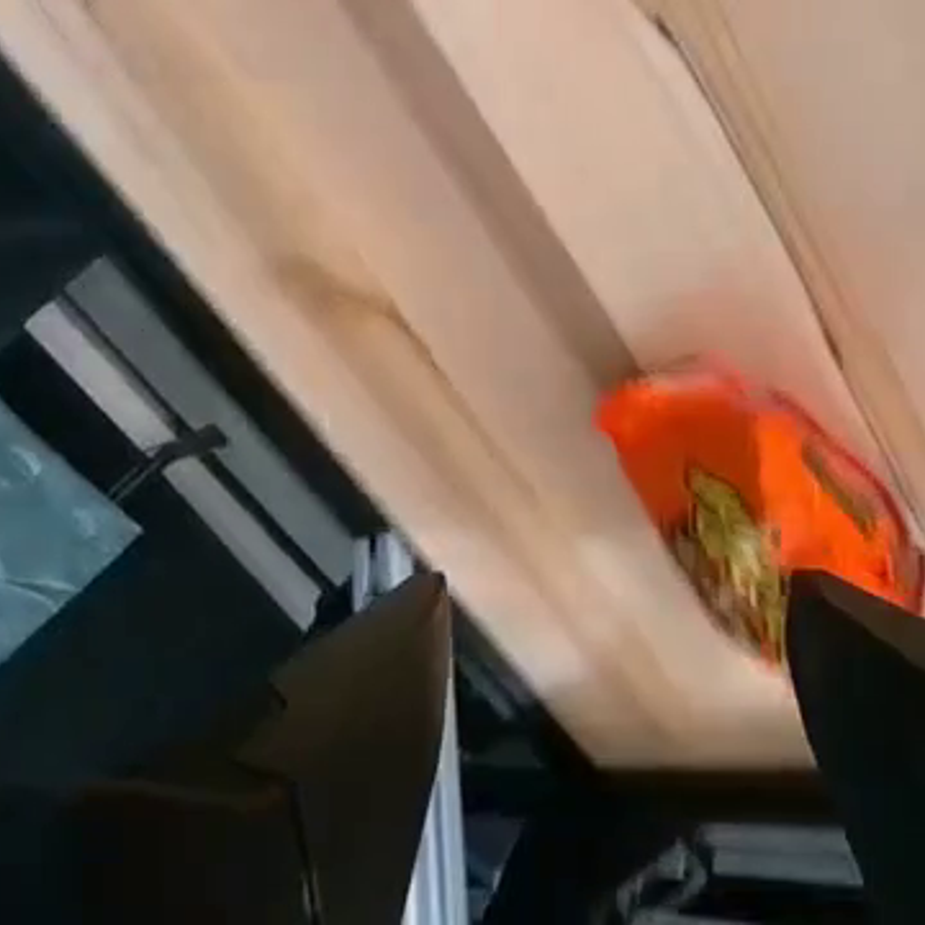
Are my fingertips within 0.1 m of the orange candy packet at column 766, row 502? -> yep
